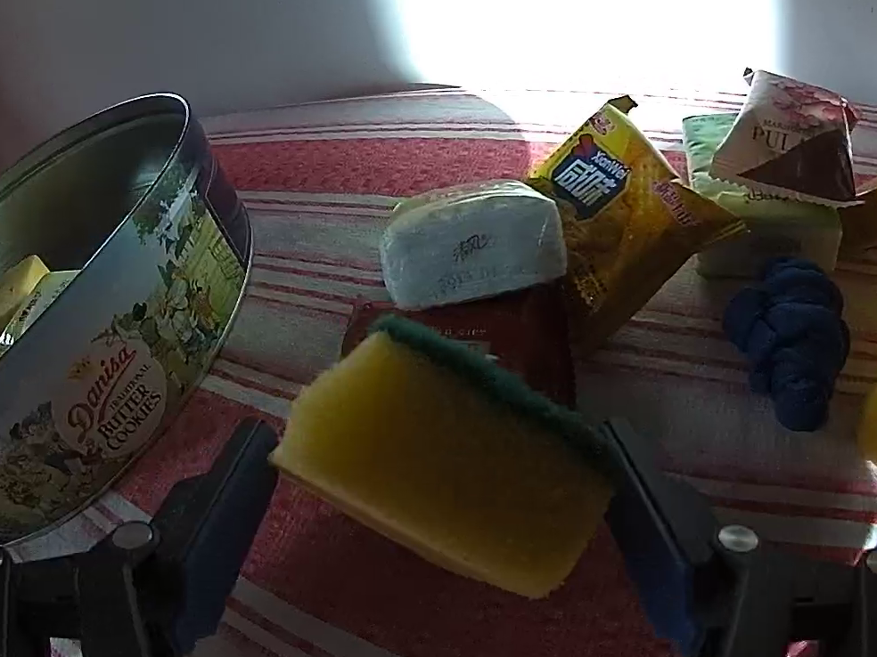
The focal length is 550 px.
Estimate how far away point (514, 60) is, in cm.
31.8
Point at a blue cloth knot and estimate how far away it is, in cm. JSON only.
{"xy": [791, 338], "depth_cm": 11.7}
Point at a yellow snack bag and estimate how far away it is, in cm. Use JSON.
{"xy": [631, 223], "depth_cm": 15.2}
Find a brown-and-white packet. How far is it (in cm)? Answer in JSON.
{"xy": [796, 142], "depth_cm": 13.8}
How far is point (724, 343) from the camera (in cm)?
15.1
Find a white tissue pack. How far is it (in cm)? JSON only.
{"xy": [471, 245], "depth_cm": 13.8}
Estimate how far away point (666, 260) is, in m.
0.142
